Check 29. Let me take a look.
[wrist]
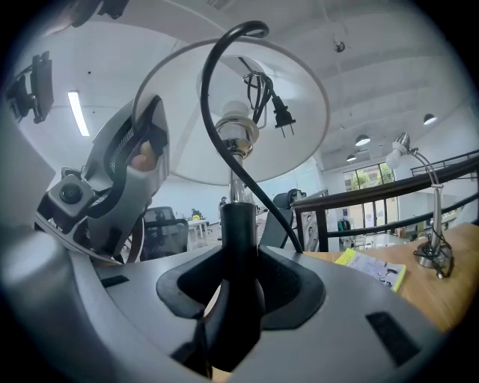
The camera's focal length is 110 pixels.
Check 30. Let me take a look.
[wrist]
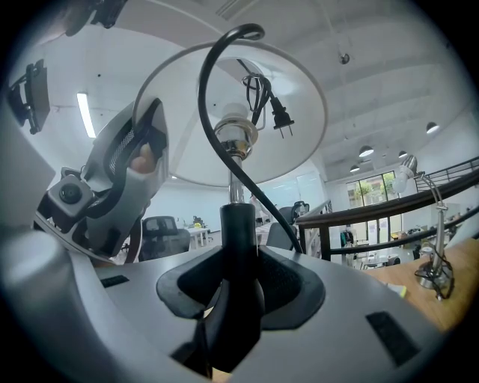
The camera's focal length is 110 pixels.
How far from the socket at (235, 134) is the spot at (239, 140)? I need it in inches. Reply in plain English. Best guess: 0.3 inches.
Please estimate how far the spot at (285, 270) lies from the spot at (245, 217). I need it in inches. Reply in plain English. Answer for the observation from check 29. 2.0 inches
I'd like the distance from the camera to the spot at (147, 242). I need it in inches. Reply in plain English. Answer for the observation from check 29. The camera is 30.5 inches from the spot at (147, 242).
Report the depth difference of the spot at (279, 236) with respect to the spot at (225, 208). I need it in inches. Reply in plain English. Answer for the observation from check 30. 29.5 inches behind.
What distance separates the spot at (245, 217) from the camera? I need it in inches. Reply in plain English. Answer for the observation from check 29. Roughly 3.8 inches from the viewpoint.
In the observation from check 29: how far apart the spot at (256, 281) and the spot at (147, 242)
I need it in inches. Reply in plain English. My estimate is 44.2 inches.
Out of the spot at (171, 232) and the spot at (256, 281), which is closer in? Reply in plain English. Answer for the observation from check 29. The spot at (256, 281) sits closer.
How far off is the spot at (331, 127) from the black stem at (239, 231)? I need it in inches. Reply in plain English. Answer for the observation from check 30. ~179.6 inches
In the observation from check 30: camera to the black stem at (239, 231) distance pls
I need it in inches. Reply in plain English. Around 3.8 inches.
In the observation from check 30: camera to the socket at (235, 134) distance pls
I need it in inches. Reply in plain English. 4.3 inches, roughly.
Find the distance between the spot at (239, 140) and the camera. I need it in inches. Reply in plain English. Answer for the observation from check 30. Approximately 4.3 inches.
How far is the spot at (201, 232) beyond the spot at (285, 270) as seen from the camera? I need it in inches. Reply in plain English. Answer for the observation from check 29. It's 156.4 inches farther away.
